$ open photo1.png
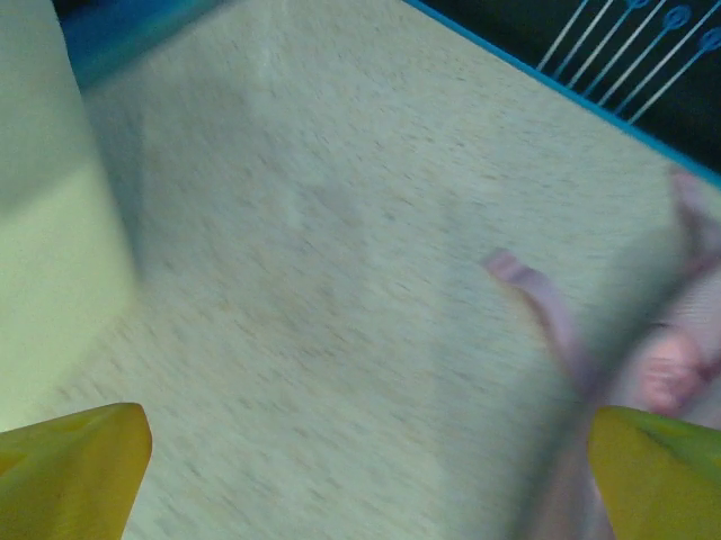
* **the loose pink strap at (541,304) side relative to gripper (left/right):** Right.
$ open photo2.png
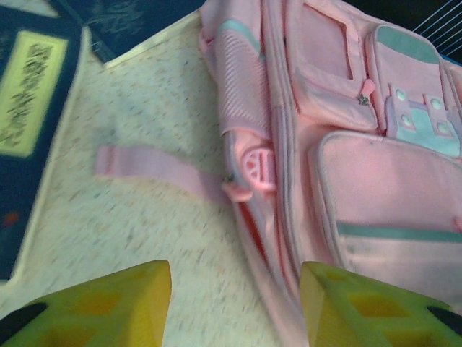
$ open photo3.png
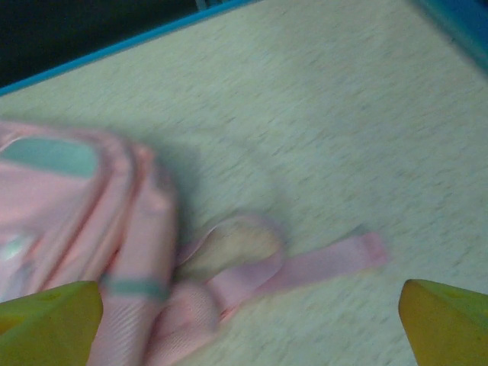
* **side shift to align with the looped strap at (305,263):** Right by 4.5 cm.
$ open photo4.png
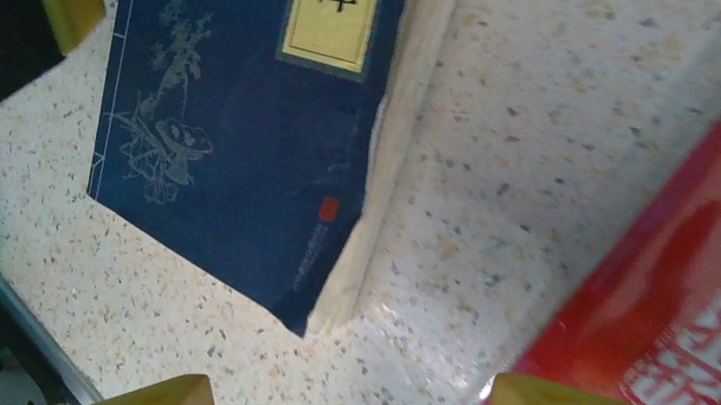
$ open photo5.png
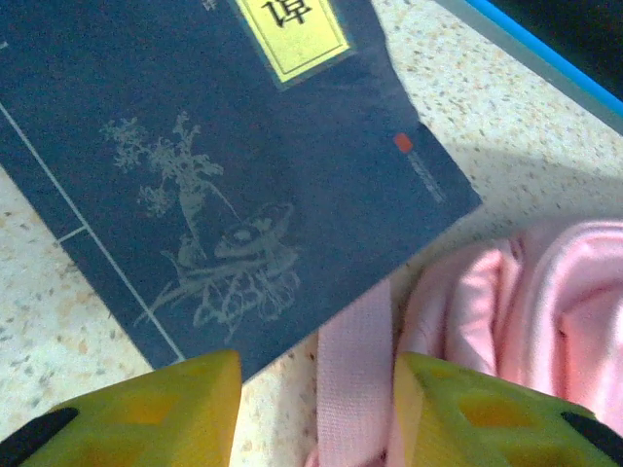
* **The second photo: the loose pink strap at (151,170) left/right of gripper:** Left.
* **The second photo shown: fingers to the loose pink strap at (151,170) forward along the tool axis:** 13.4 cm.
